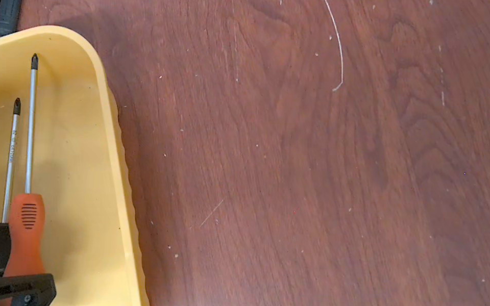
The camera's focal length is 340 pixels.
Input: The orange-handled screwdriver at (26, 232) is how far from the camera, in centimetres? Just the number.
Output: 21.8
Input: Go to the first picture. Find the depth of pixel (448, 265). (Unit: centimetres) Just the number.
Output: 27.5
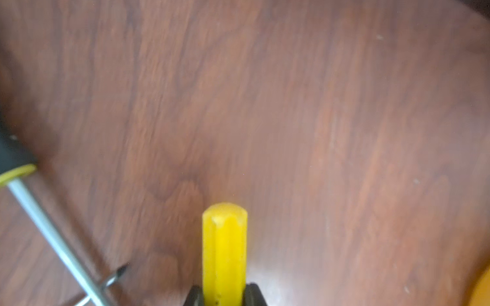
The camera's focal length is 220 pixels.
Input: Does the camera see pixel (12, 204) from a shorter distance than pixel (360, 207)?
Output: Yes.
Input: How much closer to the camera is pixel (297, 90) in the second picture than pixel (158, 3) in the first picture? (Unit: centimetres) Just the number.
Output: 19.8
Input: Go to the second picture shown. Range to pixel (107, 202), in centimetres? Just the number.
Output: 8.9
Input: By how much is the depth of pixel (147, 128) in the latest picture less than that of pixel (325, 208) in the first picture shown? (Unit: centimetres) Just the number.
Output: 18.4
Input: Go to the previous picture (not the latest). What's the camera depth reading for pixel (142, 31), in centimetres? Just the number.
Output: 30.0
